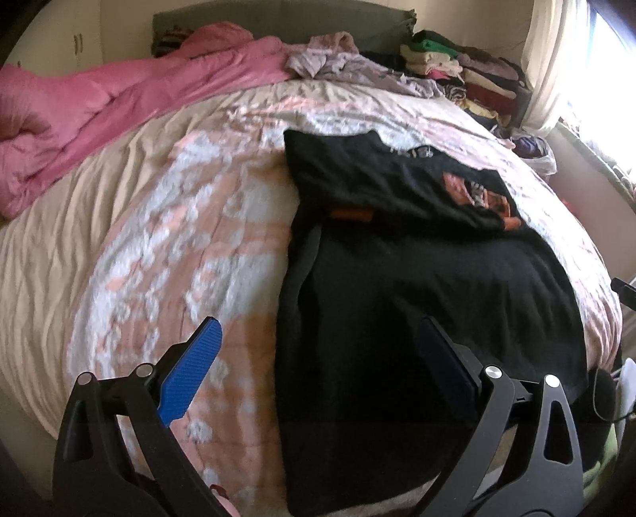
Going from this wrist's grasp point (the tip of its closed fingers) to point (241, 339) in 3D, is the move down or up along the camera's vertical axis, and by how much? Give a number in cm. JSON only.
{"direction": "down", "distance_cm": 2.8}

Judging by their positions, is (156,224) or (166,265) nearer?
(166,265)

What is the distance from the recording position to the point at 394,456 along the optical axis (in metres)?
0.120

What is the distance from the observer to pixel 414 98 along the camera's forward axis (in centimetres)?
79.9

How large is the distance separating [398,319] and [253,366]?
4.44 inches

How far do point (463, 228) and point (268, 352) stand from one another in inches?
9.60

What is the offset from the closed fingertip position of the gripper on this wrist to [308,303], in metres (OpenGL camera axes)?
(-0.006, 0.000, -0.043)

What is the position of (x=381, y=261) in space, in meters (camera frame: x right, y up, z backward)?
(0.057, -0.007, -0.211)

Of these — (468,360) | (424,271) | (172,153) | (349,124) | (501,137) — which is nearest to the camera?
(468,360)

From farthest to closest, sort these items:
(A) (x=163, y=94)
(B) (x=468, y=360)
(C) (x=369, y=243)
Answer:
(A) (x=163, y=94) > (C) (x=369, y=243) > (B) (x=468, y=360)

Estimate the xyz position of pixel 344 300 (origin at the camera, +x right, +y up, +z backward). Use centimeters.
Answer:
(2.0, -3.4, -17.8)

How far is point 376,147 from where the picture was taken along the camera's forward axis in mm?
358

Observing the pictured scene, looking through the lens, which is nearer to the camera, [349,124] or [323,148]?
[323,148]

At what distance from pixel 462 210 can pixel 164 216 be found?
0.358 meters

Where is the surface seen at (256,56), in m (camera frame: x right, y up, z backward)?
(-0.237, 0.776, -0.709)

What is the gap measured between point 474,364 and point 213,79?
894mm

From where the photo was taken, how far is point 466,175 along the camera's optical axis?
34.8cm

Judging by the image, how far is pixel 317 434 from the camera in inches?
4.98

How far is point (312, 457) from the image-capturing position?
118mm

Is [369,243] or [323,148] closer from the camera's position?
[369,243]

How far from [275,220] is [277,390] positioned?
16.8cm

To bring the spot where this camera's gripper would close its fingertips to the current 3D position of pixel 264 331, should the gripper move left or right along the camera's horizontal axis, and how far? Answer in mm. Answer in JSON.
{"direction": "left", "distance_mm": 39}

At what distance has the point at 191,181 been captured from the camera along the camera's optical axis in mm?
285

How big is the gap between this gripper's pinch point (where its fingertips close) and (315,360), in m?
0.039

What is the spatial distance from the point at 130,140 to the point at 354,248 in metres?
0.590

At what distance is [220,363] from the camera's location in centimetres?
15.4

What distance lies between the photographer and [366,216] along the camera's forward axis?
246mm
